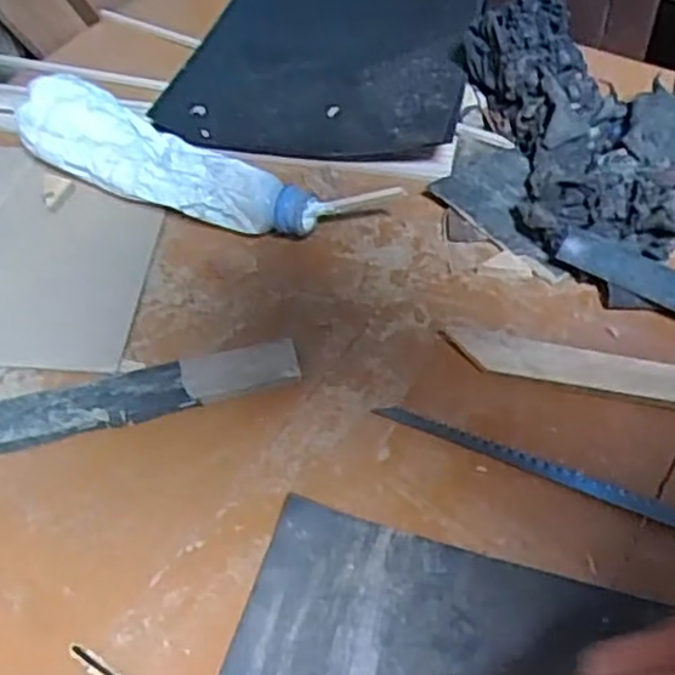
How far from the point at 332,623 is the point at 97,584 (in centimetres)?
12.1

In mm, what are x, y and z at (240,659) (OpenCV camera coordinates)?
(-46, 155, 388)

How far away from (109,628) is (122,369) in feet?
0.512

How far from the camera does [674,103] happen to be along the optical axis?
574 millimetres

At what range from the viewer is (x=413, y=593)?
1.316 feet

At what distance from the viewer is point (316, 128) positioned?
2.012ft

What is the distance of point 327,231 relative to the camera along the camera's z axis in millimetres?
563

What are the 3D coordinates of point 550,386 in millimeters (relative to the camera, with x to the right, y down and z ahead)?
(125, 29, 473)

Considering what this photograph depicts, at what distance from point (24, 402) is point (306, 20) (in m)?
0.423

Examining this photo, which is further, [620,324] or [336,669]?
[620,324]

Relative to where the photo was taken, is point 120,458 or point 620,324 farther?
point 620,324

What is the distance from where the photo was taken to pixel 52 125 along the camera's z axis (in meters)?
0.572

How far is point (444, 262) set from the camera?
542 millimetres

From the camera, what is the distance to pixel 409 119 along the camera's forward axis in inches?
23.28

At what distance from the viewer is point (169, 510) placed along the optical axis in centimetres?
43.8

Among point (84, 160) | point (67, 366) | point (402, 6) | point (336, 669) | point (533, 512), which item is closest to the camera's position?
point (336, 669)

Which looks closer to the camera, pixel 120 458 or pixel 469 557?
pixel 469 557

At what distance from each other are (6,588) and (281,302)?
0.228m

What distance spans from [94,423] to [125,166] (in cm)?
18.9

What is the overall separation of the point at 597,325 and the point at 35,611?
35.9 cm

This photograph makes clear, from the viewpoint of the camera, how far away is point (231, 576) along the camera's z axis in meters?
0.414

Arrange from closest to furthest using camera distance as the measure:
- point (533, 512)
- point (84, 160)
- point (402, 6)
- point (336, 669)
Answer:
point (336, 669) → point (533, 512) → point (84, 160) → point (402, 6)

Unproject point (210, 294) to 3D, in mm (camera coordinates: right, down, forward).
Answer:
(-83, -28, 530)
